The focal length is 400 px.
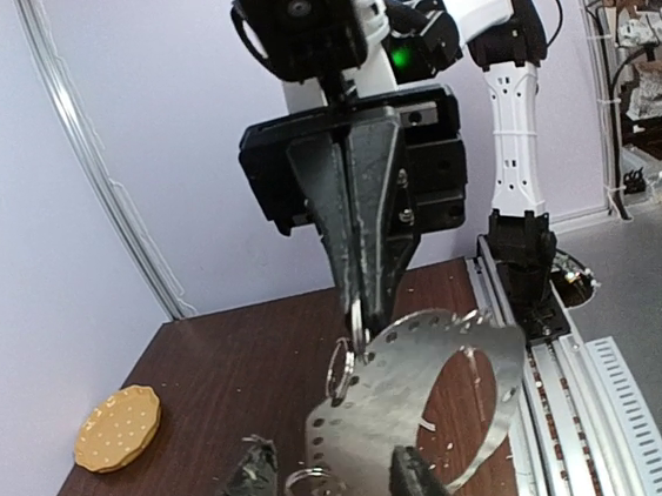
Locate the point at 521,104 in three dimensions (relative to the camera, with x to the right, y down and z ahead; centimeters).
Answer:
(22.9, -17.5, 41.9)

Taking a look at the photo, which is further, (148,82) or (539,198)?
(148,82)

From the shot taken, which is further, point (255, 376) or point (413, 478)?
point (255, 376)

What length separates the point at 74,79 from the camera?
26.75 inches

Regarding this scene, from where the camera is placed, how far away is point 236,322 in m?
0.778

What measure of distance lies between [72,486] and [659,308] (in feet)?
3.096

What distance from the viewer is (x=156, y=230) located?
2.754 ft

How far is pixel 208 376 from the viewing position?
25.45 inches

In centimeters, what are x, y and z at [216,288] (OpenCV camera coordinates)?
(-26.6, 9.4, 89.2)

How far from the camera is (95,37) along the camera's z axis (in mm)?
630

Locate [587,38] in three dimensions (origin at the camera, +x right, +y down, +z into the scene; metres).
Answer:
(0.438, -0.364, 0.516)

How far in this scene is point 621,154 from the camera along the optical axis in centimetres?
57.9

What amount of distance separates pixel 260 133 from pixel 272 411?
45.9 cm

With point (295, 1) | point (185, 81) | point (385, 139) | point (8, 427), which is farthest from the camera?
point (185, 81)

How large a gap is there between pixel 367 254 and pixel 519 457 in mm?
354

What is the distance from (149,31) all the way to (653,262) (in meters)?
0.962

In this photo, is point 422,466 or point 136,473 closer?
point 422,466

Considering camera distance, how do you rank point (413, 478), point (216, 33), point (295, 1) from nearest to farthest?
point (413, 478)
point (295, 1)
point (216, 33)

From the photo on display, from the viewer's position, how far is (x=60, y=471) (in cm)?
49.8

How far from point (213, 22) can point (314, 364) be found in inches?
23.90

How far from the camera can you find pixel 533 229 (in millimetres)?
442

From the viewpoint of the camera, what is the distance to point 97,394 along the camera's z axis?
645 mm

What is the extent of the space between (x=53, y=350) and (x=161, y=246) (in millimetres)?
353
